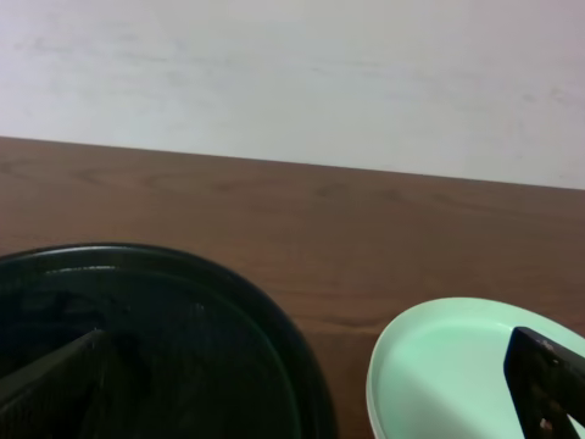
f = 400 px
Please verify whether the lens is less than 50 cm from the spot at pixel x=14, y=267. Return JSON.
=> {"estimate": true}
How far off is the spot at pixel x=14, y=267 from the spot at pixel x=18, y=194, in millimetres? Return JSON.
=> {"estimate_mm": 191}
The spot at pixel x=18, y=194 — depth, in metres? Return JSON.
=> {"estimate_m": 0.493}
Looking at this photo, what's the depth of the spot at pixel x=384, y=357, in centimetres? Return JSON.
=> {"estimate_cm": 28.0}
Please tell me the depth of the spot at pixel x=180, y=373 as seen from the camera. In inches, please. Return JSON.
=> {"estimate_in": 11.2}
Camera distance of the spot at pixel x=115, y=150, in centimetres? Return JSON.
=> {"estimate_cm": 62.8}
